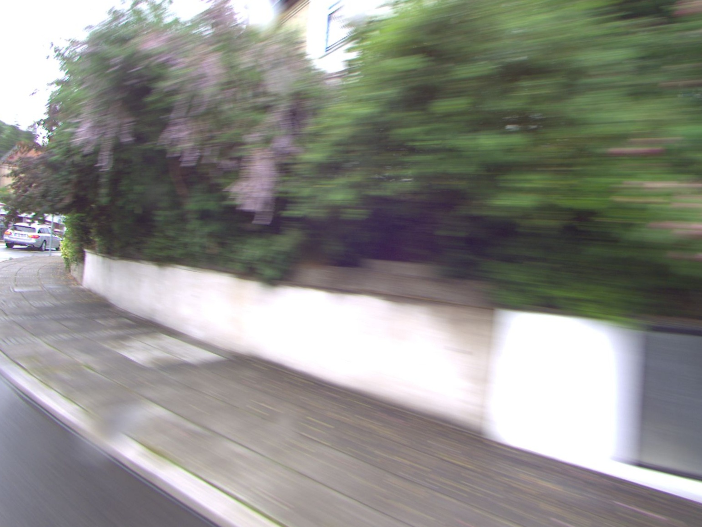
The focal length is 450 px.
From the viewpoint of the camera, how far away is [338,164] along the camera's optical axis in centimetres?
497

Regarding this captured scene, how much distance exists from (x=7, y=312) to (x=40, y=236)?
22534 mm

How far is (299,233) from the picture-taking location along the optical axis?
5.81 metres

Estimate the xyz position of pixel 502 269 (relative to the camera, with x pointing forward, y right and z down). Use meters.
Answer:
(4.30, 1.47, 0.06)

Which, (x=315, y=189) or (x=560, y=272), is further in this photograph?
(x=315, y=189)

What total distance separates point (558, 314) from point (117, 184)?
7386 millimetres

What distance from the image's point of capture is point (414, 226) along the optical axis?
6557 mm

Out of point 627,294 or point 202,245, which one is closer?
point 627,294

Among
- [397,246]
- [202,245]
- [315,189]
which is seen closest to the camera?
[315,189]

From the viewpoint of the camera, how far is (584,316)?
149 inches

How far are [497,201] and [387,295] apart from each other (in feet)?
5.76

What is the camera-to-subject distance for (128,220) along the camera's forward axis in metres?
8.09

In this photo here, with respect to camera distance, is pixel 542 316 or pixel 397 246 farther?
pixel 397 246

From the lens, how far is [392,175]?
171 inches

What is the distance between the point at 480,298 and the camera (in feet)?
15.2

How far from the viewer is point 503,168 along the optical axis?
12.0 ft

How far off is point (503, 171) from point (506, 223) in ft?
1.51

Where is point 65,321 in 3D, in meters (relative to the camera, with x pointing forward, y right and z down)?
(7.59, -4.67, 0.92)

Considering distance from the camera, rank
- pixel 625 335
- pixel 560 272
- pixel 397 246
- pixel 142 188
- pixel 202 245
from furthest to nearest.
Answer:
pixel 142 188, pixel 202 245, pixel 397 246, pixel 560 272, pixel 625 335

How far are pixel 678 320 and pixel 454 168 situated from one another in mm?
2184

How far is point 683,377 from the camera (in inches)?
135

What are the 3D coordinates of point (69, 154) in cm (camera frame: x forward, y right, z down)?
(783, -469, -175)

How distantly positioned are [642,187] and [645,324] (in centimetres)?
118
